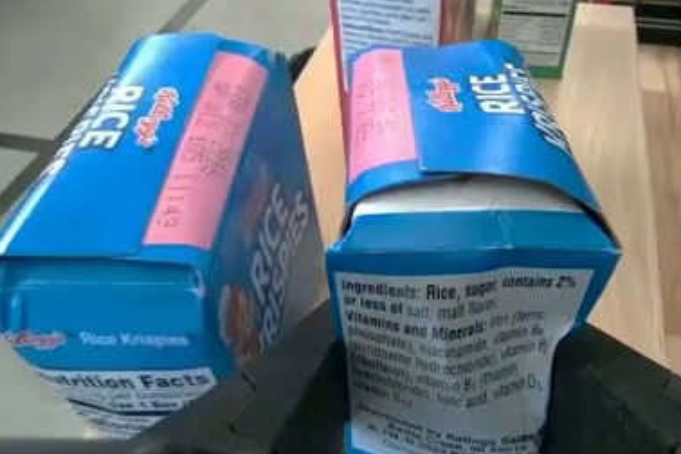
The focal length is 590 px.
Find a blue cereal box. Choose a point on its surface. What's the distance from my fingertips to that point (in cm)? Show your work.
Where the fingertips would meet: pixel (443, 326), depth ≈ 11.0 cm
Blue cereal box: pixel (146, 276), depth ≈ 9.1 cm
Forward = object depth - fingertip depth = 9.1 - 11.0 = -1.9 cm
Right of the fingertips ≈ -4.8 cm
Down from the fingertips ≈ -1.1 cm
Total distance = √(forward² + right² + down²) = √((-1.9)² + (-4.8)² + (-1.1)²) = 5.3 cm
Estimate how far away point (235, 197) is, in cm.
10.8
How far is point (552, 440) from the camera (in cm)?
8.9
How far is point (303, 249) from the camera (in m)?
0.16
